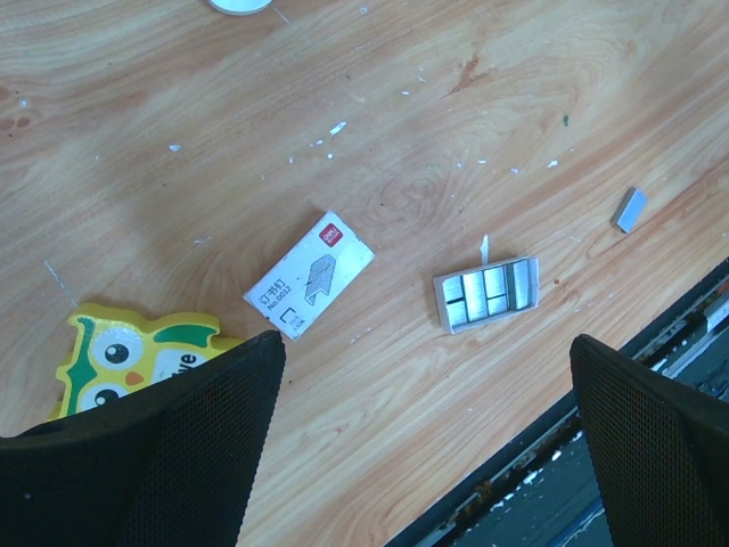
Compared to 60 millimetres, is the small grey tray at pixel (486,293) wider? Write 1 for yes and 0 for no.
0
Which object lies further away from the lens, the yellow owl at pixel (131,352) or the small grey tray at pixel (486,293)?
the small grey tray
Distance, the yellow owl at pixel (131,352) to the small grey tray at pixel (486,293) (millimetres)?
171 millimetres
